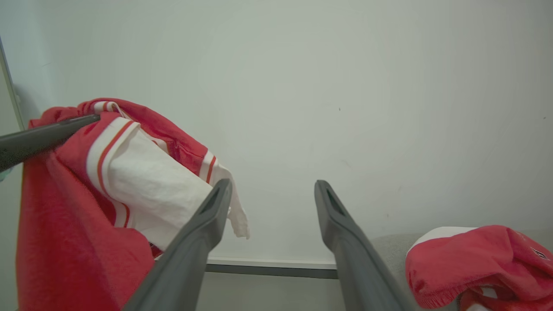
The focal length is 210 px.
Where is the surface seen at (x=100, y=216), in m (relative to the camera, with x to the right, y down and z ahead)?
(-0.153, 0.040, 0.179)

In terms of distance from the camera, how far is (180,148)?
217 millimetres

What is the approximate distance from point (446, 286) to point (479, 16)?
647 mm

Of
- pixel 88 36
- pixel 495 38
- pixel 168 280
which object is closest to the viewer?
pixel 168 280

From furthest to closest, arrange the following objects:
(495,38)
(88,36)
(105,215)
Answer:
(88,36) → (495,38) → (105,215)

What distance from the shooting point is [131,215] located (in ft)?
0.66

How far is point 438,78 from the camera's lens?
1.763 ft

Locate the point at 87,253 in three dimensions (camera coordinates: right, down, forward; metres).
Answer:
(-0.166, 0.073, 0.178)

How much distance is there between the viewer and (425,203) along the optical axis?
2.098ft

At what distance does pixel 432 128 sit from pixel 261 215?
0.59 m

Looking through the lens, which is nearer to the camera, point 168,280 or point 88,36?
point 168,280

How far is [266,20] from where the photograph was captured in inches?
22.19

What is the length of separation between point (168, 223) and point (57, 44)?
92.9cm

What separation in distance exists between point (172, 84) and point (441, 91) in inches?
30.55

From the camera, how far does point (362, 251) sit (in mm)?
68

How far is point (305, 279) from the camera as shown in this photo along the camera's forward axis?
0.78 meters

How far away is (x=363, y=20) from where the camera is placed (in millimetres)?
527

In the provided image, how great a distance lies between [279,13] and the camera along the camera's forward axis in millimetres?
553

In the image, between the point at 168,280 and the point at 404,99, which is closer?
the point at 168,280

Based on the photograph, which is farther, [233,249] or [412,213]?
[233,249]

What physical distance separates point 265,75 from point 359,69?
0.845 ft

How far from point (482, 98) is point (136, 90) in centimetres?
101.9

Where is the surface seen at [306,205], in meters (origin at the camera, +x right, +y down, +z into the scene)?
(0.104, 0.116, 0.704)
